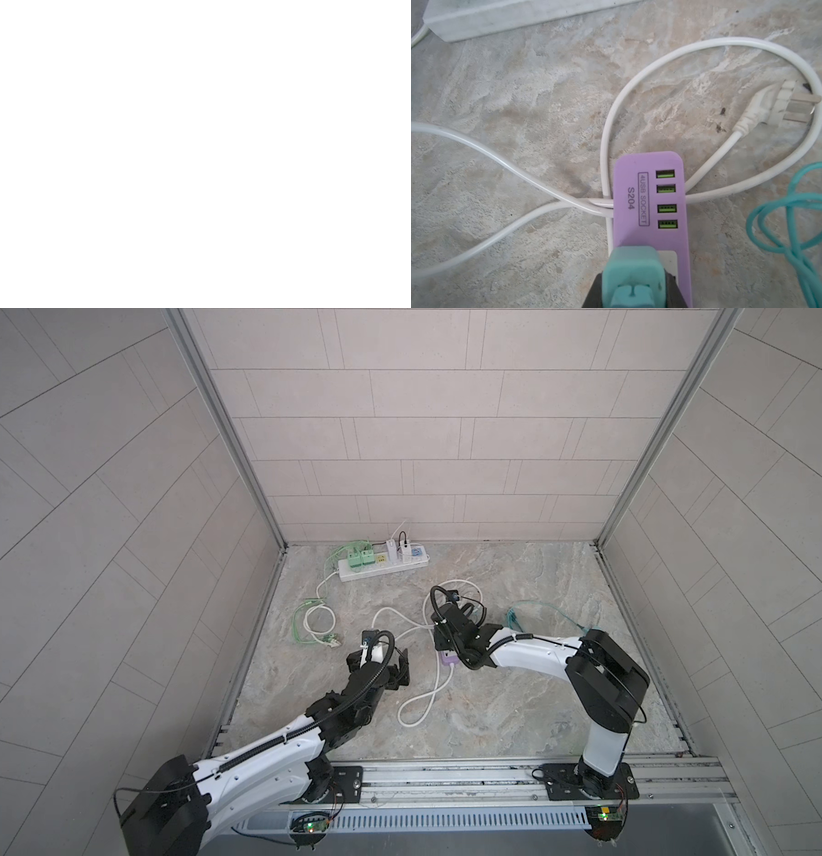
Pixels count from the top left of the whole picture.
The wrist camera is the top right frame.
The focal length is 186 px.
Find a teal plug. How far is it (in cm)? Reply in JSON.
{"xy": [630, 263], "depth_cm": 7.8}
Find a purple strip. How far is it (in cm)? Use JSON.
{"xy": [648, 187], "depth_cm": 12.6}
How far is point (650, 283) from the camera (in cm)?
7.7
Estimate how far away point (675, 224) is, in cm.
12.0
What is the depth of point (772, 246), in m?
0.145
